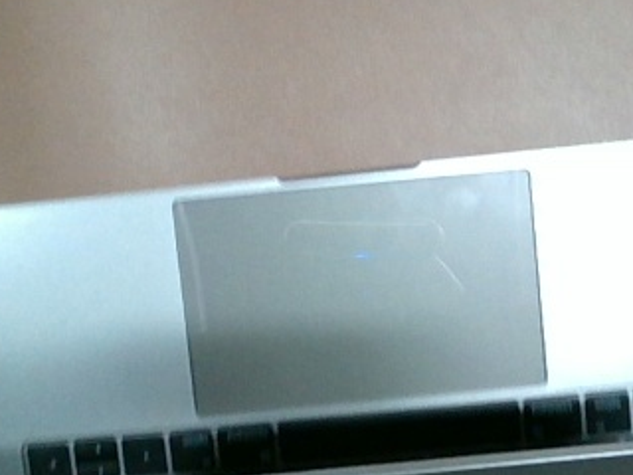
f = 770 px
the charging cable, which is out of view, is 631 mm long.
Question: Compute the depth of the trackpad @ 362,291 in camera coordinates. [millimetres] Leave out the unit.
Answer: 292

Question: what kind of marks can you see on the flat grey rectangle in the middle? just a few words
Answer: thin pale lines and a bluish glint

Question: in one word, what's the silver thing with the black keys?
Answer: laptop

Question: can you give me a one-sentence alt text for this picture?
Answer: a slightly blurry, upside-down view of a silver laptop's trackpad and part of its keyboard, on a plain brown surface.

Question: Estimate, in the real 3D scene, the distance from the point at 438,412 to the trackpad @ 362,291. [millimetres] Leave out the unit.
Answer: 55

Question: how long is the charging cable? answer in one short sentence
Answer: the charging cable is 631 mm long.

